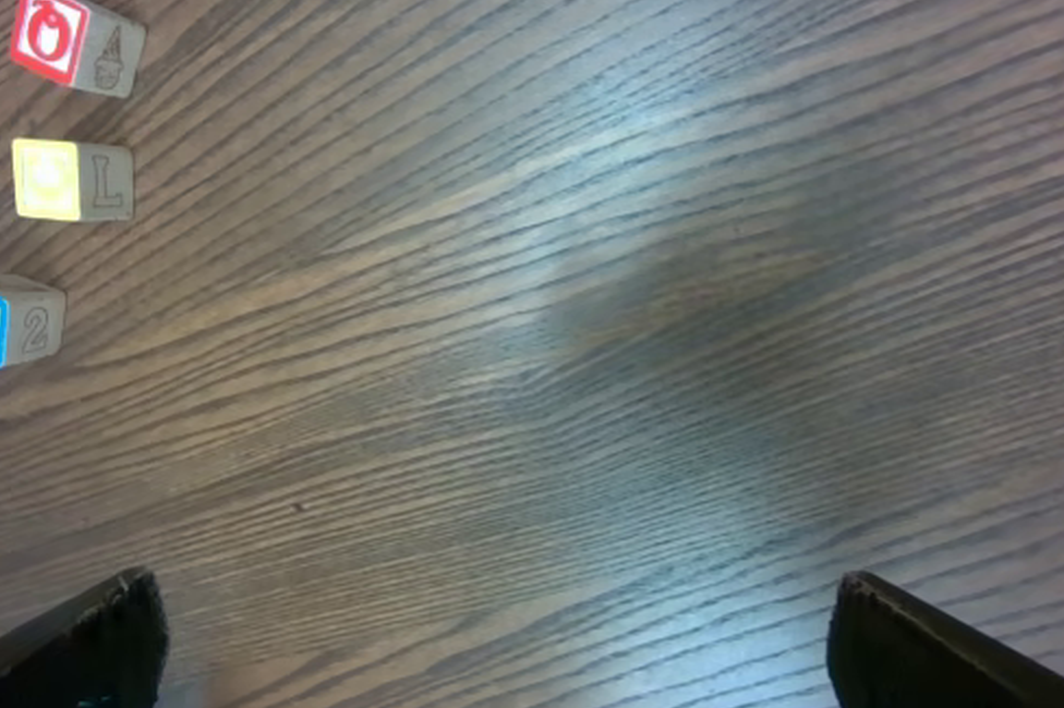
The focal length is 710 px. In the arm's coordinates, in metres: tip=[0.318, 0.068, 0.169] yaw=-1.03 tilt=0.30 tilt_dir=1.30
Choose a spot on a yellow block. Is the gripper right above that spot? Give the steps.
Yellow block: pixel (46, 157)
Where the gripper would land: (594, 345)
Error right in the image ≈ -0.208 m
Error up in the image ≈ 0.069 m
Image right, in the arm's axes = (cos(yaw), sin(yaw)) = (cos(-1.03), sin(-1.03)) = (0.515, -0.857)
Image up, in the arm's axes = (-sin(yaw), cos(yaw)) = (0.857, 0.515)
Move = error right × image right + error up × image up = -0.208 × (0.515, -0.857) + 0.069 × (0.857, 0.515) = (-0.048, 0.214) m
New position = tip + move = (0.318, 0.068) + (-0.048, 0.214) = (0.270, 0.282) m
Distance to move = √((-0.048)² + 0.214²) = 0.219 m
Lined up (within 0.02 m)? 0.219 ≥ 0.02, so no
